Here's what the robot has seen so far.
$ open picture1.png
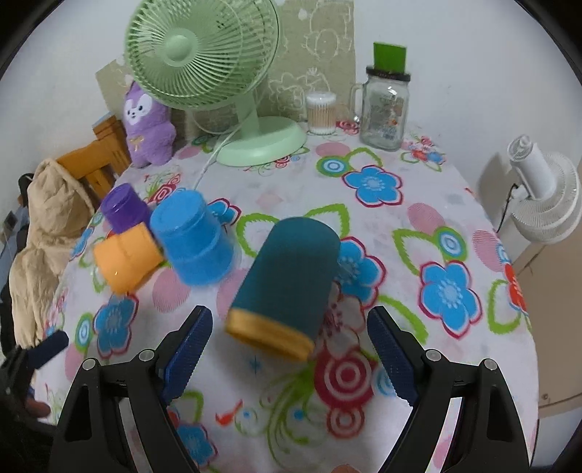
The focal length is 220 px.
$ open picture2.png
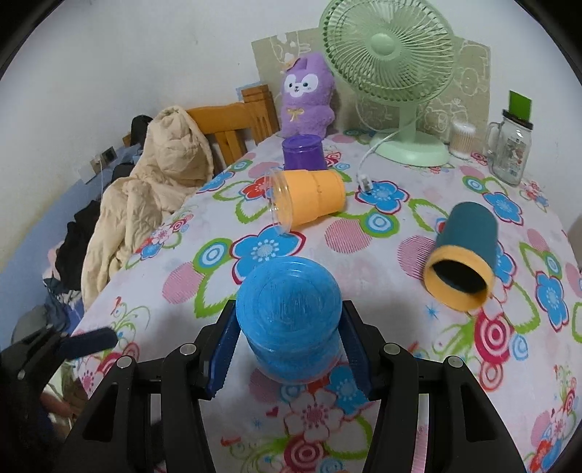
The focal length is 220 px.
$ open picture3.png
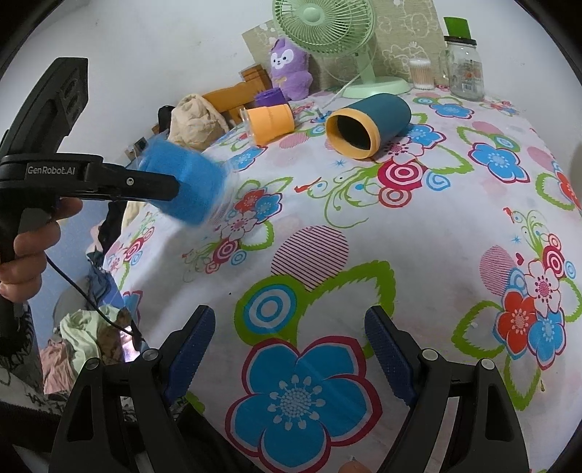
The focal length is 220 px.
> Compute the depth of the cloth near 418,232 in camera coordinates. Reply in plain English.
14.3 cm or so.
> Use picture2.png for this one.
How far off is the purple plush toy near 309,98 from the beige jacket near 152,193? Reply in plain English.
Straight line: 49.3 cm.
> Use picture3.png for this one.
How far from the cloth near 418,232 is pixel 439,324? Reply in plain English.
It's about 7.0 cm.
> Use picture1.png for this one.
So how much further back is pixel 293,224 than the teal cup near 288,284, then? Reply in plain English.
Something like 3.3 cm.
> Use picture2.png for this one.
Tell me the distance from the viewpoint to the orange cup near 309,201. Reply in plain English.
It's 23.1 cm away.
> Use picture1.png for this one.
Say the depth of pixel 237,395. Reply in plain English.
The camera is 15.0 cm from pixel 237,395.
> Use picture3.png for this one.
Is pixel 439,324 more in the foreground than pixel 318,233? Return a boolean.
true
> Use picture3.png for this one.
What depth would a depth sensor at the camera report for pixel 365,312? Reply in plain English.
About 12.4 cm.
